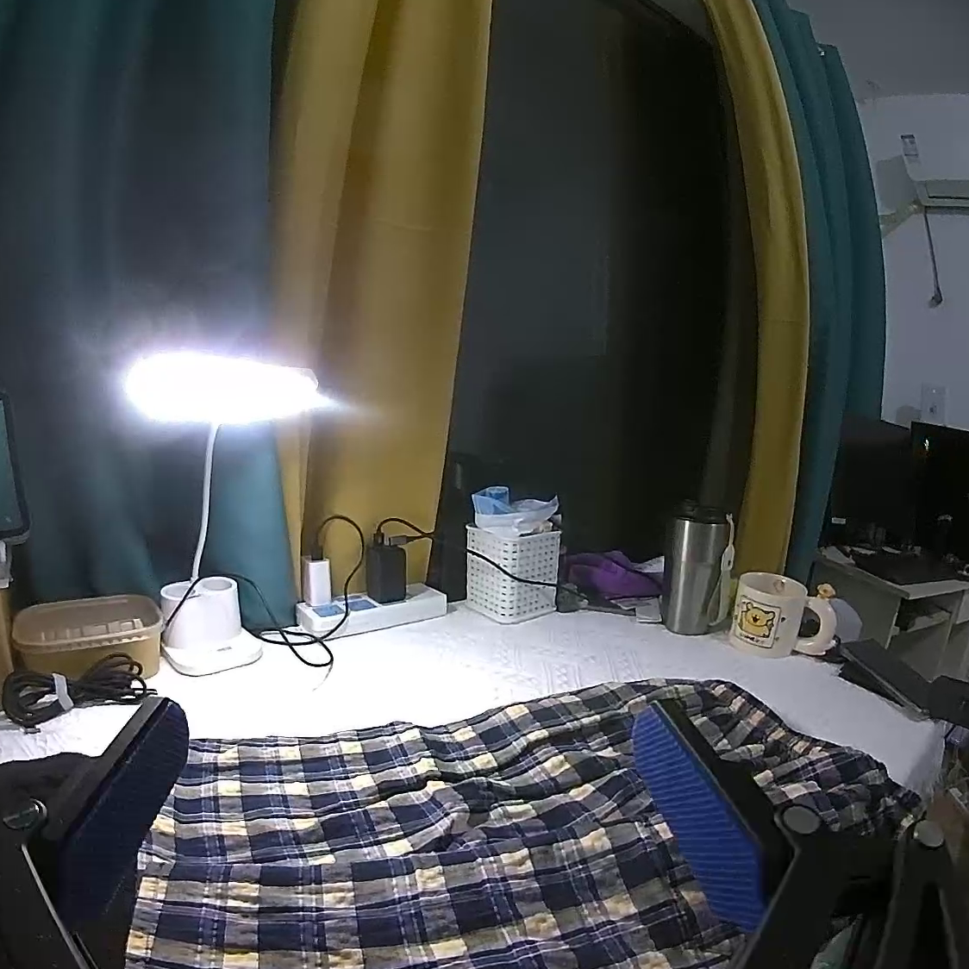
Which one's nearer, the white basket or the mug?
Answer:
the mug
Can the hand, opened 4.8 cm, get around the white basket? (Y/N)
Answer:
N
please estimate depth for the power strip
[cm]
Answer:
68.3 cm
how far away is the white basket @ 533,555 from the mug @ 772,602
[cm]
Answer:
31.1 cm
